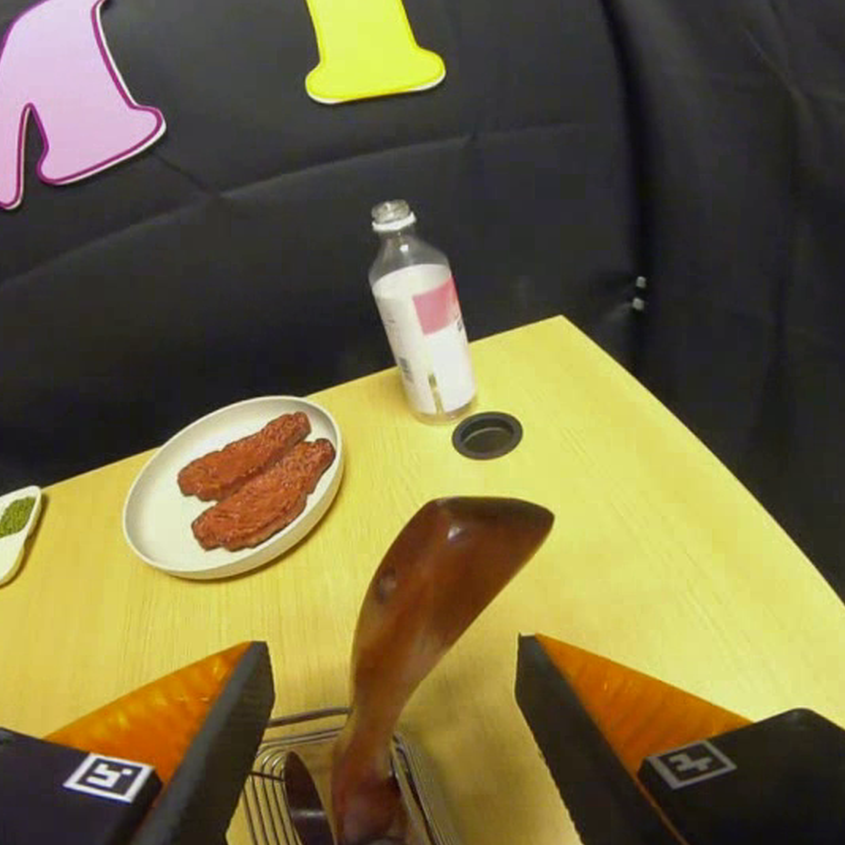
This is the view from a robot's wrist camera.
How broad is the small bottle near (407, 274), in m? Around 0.059 m, I'd say.
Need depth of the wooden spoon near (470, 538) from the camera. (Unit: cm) Close to 9.4 cm.
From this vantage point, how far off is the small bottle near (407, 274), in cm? Estimated at 34.8 cm.
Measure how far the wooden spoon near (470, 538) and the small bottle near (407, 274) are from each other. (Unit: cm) Approximately 29.3 cm.
